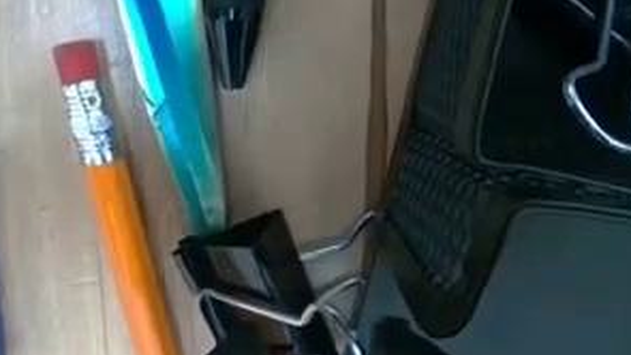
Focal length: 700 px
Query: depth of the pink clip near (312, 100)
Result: Not visible
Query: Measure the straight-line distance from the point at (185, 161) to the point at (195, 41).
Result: Approx. 1.9 cm
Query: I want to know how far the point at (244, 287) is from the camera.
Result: Approx. 11.3 cm
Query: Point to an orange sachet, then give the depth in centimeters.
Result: Not in the image
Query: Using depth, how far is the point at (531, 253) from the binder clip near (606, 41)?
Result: Approx. 3.7 cm
